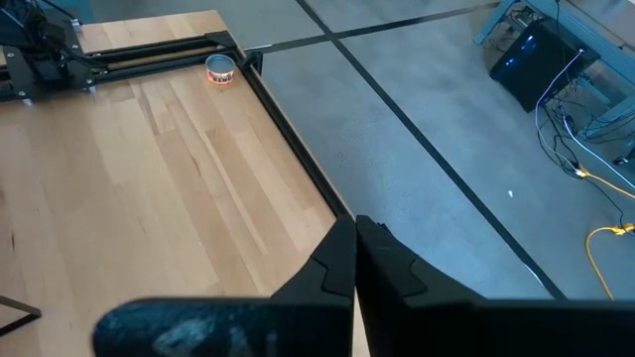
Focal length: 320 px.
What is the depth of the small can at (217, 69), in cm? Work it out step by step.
Actual size ~ 6.3 cm
Edges: (205, 69), (234, 69)
Size in the image = 234 - 205 = 29 px
Depth = focal length * actual size / size in the image = 320 * 6.3 / 29 = 69.5 cm
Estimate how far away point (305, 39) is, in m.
2.324
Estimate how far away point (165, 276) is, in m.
0.503
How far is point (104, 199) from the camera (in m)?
0.543
